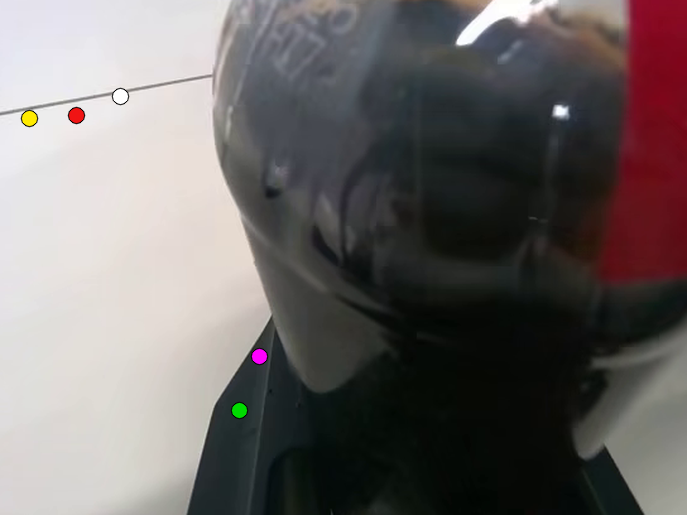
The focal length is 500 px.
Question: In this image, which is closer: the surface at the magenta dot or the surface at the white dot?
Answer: The surface at the magenta dot.

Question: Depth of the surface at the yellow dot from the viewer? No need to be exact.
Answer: 21 centimetres.

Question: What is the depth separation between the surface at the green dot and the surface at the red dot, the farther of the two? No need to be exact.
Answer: 15 centimetres.

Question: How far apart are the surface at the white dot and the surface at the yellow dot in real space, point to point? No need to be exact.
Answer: 4 centimetres.

